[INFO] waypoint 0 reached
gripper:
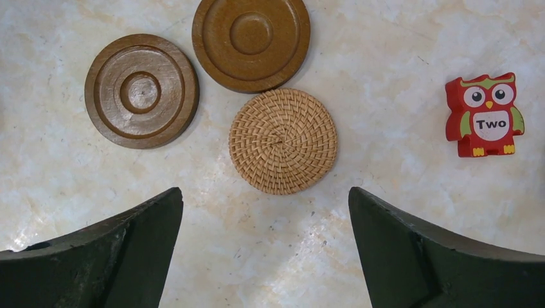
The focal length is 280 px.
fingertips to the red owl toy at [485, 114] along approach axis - 9.6 cm.
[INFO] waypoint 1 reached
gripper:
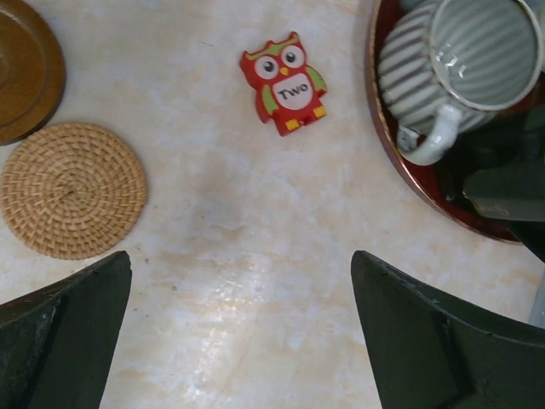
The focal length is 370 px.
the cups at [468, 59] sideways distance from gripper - Right: 18.8 cm.
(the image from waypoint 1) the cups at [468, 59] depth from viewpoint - 30.6 cm.
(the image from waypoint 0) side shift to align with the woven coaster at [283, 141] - Right: 1.4 cm.
